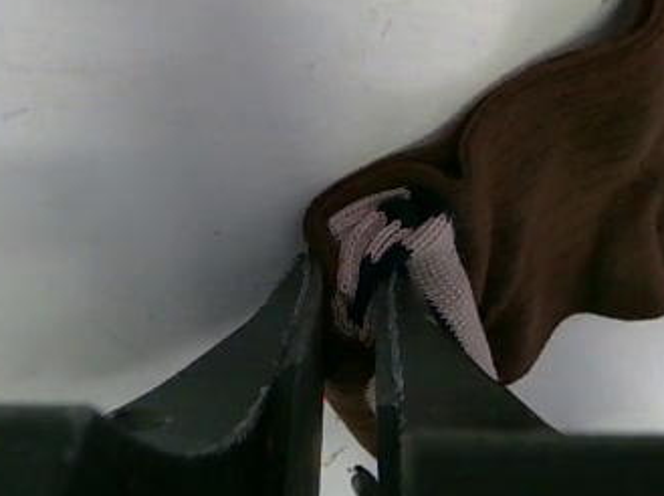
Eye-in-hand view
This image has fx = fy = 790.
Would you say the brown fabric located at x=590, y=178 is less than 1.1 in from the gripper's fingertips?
No.
